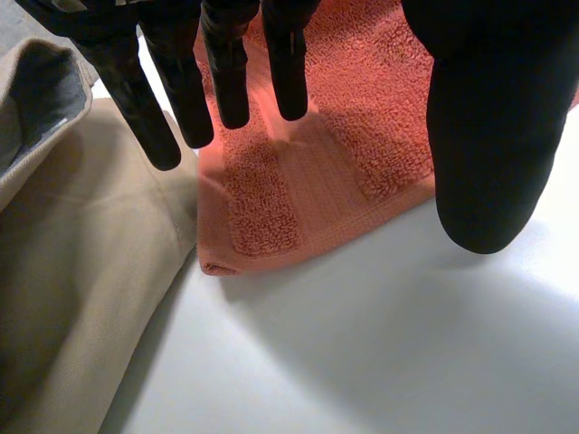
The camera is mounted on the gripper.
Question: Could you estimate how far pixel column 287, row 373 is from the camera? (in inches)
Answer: about 4.8 inches

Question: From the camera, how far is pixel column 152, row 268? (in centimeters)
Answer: about 15.2 centimeters

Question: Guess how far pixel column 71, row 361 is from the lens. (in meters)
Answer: about 0.126 meters

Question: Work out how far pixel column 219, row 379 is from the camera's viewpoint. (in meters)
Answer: about 0.129 meters

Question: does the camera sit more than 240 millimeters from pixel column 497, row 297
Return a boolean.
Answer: false

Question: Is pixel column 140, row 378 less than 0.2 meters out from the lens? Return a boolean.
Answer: true

